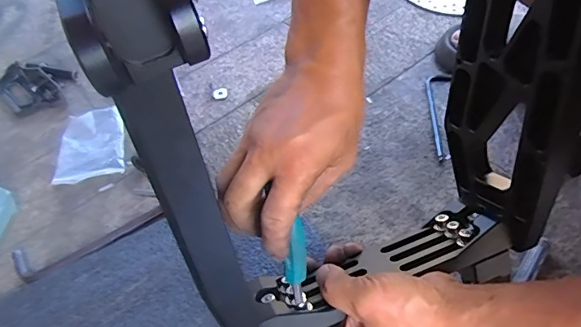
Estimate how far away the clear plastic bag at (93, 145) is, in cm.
56.6
